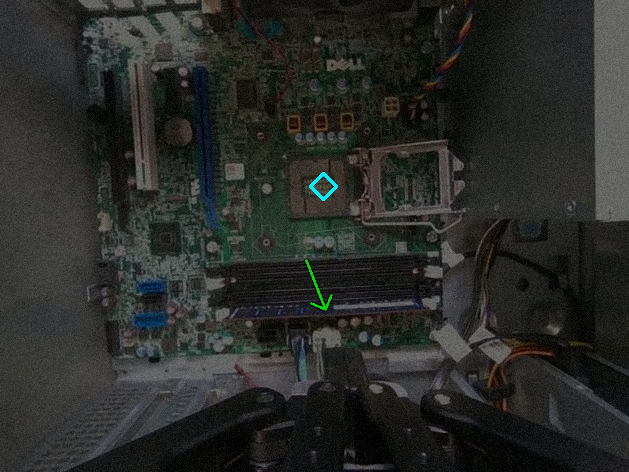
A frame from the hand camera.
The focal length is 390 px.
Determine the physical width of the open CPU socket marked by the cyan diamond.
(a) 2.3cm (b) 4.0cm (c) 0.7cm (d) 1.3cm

(b)

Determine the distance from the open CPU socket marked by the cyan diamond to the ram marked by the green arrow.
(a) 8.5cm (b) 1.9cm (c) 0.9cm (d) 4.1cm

(a)

